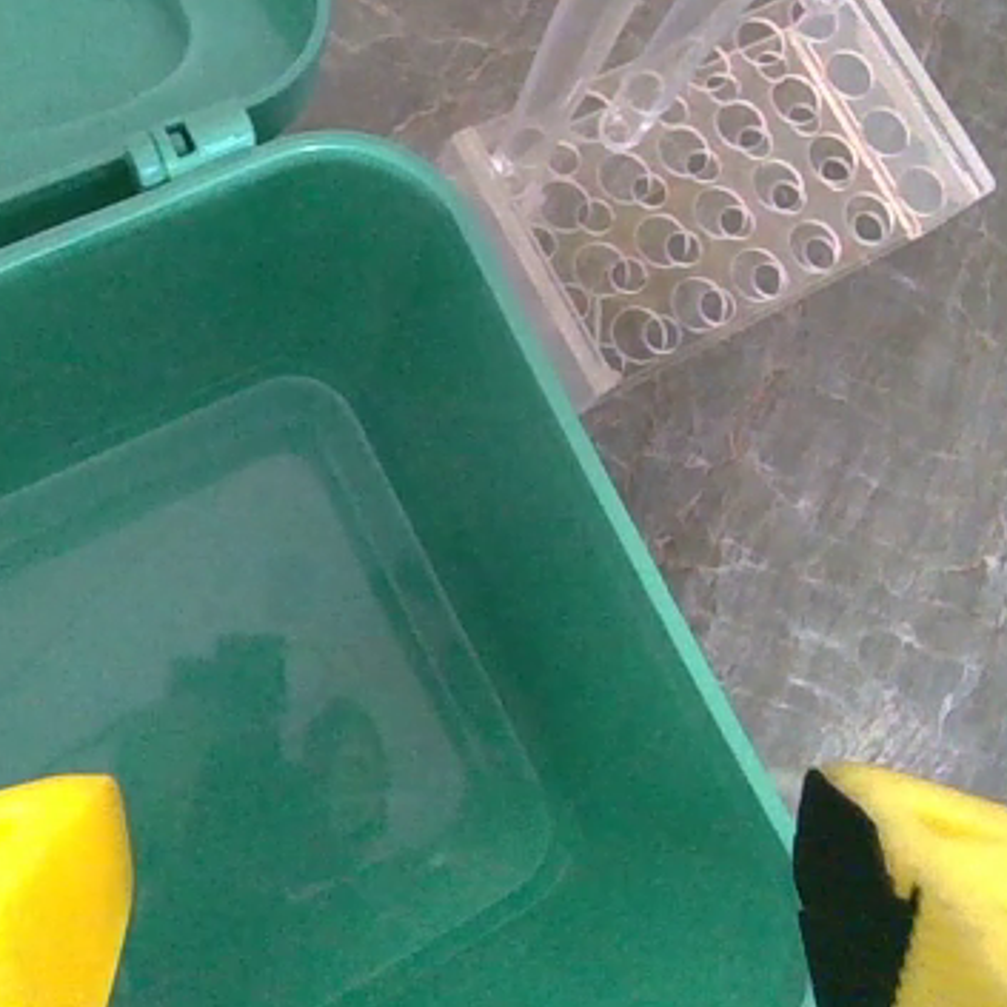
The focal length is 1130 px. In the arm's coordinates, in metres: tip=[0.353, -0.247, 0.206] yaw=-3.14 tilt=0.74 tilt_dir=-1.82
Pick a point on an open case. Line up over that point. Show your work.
Open case: at (486, 380)
Where the gripper would land: (296, 751)
Error right in the picture ≈ 0.024 m
Error up in the picture ≈ 0.065 m
Picture right, in the arm's axes = (cos(yaw), sin(yaw)) = (cos(-3.14), sin(-3.14)) = (-1.000, -0.002)
Picture up, in the arm's axes = (-sin(yaw), cos(yaw)) = (0.002, -1.000)
Move = error right · picture right + error up · picture up = 0.024 · (-1.000, -0.002) + 0.065 · (0.002, -1.000) = (-0.024, -0.065) m
New position = tip + move = (0.353, -0.247) + (-0.024, -0.065) = (0.329, -0.312) m
Length of the move = √((-0.024)² + (-0.065)²) = 0.069 m
Lined up before the move (within 0.02 m)? 0.069 ≥ 0.02, so no
